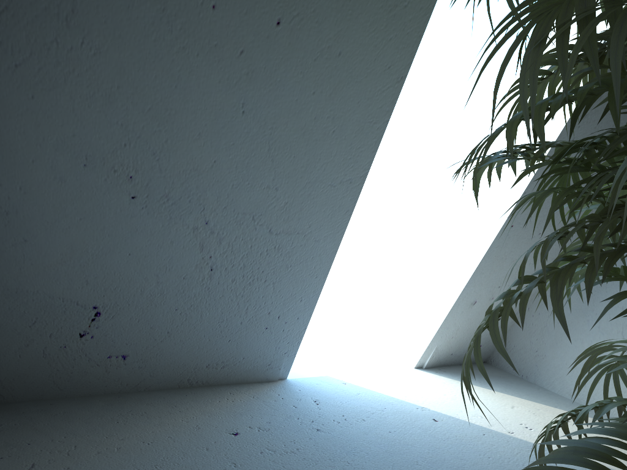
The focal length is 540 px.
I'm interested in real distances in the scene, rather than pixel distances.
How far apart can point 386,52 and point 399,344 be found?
1.71 metres

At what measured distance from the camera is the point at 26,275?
5.38 ft

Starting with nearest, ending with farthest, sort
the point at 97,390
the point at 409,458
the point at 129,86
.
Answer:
the point at 129,86 < the point at 409,458 < the point at 97,390

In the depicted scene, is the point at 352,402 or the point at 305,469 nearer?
the point at 305,469

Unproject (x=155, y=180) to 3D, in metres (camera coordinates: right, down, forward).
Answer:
(-0.45, -0.16, 1.54)

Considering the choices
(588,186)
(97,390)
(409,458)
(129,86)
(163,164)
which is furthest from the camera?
(97,390)

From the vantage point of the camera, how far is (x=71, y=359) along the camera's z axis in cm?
194

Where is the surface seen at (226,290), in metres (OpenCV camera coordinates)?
(-0.31, 0.20, 1.93)

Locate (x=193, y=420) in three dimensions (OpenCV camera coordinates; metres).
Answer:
(-0.43, 0.66, 1.93)

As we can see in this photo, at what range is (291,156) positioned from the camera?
1620 millimetres

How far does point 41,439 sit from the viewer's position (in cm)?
172

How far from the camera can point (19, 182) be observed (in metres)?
1.43

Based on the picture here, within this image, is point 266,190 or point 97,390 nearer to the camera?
point 266,190

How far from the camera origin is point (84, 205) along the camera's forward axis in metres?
1.53

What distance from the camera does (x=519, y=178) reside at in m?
0.80

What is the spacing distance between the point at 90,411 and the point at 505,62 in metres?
1.94

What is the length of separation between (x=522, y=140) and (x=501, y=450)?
1104 millimetres

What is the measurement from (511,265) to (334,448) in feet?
3.63

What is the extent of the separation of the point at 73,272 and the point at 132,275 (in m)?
0.18

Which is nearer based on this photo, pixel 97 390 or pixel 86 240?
pixel 86 240

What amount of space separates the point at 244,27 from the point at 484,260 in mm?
1400

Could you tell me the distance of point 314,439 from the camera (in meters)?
1.82

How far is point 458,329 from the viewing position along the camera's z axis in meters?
2.54
